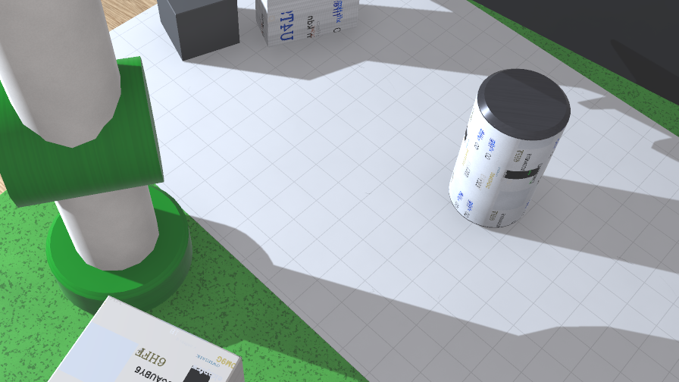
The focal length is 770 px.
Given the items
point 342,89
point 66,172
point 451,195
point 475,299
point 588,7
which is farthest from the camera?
point 588,7

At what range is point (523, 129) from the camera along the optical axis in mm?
520

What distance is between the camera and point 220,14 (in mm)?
680

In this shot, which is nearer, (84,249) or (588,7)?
(84,249)

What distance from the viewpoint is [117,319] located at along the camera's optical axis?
0.349 meters

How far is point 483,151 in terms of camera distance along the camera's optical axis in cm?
55.0

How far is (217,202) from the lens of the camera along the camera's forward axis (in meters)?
0.617

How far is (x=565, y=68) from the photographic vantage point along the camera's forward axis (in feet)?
2.384

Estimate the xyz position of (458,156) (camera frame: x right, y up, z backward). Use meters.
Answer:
(0.093, 0.027, -0.597)

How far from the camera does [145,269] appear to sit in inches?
21.31

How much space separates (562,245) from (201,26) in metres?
0.362

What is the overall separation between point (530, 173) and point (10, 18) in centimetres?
36.3

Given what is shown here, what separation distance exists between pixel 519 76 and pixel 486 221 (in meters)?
0.123

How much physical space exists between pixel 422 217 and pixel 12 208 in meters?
0.326

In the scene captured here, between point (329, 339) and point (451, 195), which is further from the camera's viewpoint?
point (451, 195)

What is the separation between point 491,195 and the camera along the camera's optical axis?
0.580 meters

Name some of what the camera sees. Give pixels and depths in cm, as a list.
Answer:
- can [507, 145]: 53.1 cm

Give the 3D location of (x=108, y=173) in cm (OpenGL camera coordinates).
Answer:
(-13.2, 1.0, -43.6)
